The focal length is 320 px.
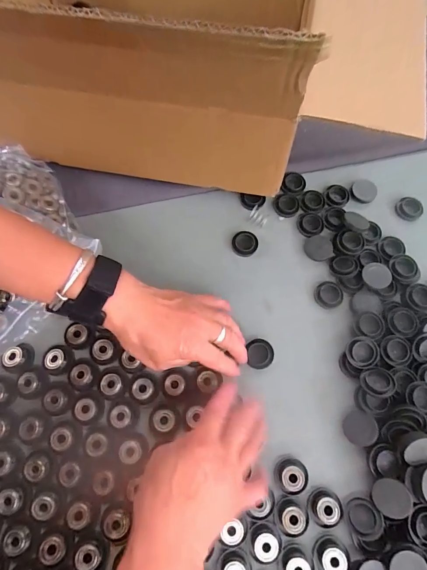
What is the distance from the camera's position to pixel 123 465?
31.7 cm

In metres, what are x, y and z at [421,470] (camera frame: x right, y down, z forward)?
(0.195, 0.174, 0.301)

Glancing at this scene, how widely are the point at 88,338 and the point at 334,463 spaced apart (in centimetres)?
29.2

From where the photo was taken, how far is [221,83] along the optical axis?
240mm

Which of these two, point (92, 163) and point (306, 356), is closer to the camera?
point (306, 356)

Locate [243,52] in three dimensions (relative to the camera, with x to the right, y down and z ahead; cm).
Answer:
(1.8, -13.8, 19.0)

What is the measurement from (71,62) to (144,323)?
0.212 m

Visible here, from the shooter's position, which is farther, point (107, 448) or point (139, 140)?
point (139, 140)

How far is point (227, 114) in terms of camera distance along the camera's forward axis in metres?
0.294

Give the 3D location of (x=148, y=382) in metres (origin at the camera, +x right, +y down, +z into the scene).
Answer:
(-0.069, 0.102, 0.337)

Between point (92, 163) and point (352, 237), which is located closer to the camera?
point (352, 237)

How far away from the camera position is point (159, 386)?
1.140ft

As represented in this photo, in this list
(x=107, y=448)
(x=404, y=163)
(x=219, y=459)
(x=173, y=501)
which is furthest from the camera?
(x=404, y=163)

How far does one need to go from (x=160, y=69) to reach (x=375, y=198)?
1.040 feet

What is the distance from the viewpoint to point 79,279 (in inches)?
10.11

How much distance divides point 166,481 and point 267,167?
310mm

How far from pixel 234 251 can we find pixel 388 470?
0.910ft

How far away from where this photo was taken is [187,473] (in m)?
0.237

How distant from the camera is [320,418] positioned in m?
0.337

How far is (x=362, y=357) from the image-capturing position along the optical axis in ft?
1.132

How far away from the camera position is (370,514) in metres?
0.304

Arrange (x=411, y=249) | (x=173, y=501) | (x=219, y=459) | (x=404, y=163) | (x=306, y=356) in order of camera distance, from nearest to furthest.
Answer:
1. (x=173, y=501)
2. (x=219, y=459)
3. (x=306, y=356)
4. (x=411, y=249)
5. (x=404, y=163)

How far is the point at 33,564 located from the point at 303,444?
10.95 inches
